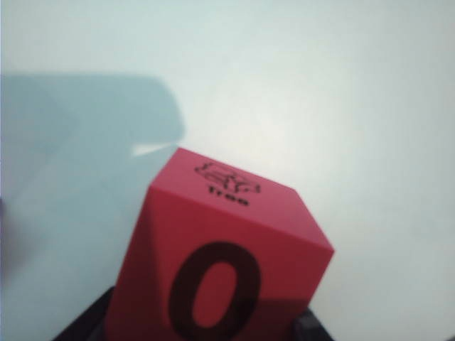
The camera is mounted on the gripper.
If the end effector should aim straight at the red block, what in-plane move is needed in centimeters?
0.8 right / 2.1 up
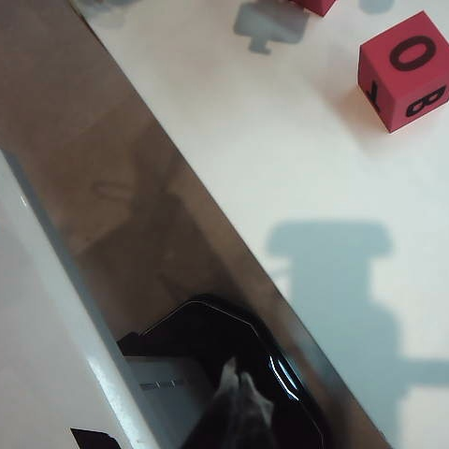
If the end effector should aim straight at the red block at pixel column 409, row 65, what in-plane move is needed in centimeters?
9.1 right / 2.2 up
